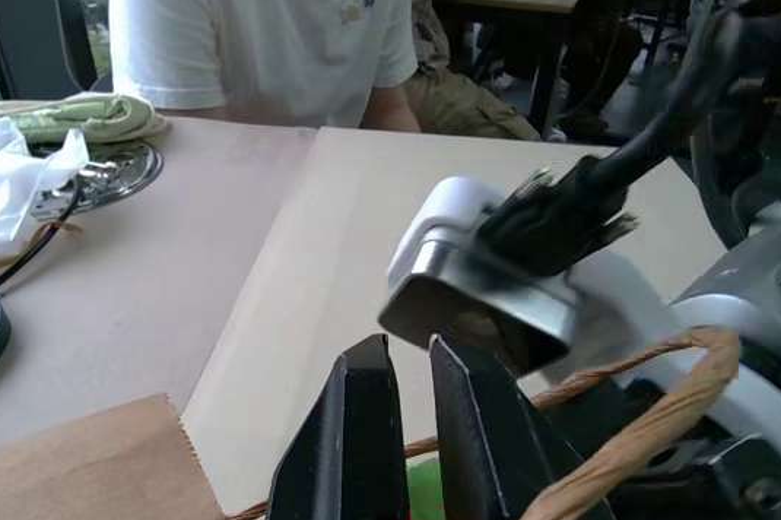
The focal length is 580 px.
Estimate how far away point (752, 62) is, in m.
0.106
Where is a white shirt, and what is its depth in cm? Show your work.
Position in the image: (285, 48)
Opposite edges: (111, 49), (413, 49)
Span in pixels = 413 - 111 = 302 px
Actual span: about 41.7 cm
Depth = focal length * actual span / span in pixels = 580 * 41.7 / 302 = 80.1 cm
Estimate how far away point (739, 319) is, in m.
0.159
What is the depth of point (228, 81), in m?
0.764
